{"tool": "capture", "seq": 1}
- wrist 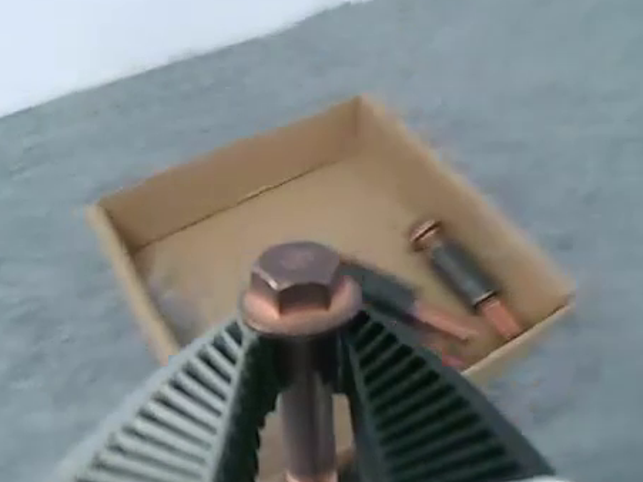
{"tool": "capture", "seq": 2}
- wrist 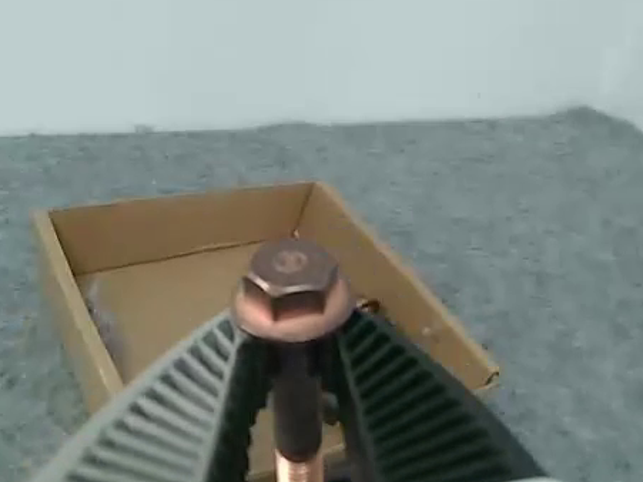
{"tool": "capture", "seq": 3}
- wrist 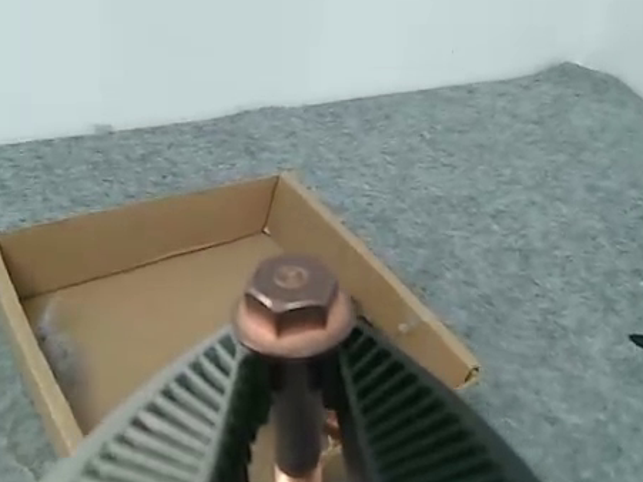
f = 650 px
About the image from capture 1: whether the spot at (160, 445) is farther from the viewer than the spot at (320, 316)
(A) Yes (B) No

B

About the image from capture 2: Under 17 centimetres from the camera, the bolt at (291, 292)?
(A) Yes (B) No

A

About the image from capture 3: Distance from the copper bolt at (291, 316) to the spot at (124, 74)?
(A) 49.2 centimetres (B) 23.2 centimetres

A

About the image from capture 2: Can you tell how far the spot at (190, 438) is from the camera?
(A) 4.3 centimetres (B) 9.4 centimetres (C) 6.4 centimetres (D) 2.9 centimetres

B

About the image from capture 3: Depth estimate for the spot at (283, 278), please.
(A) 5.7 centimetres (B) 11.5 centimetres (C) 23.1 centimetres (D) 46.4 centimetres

B

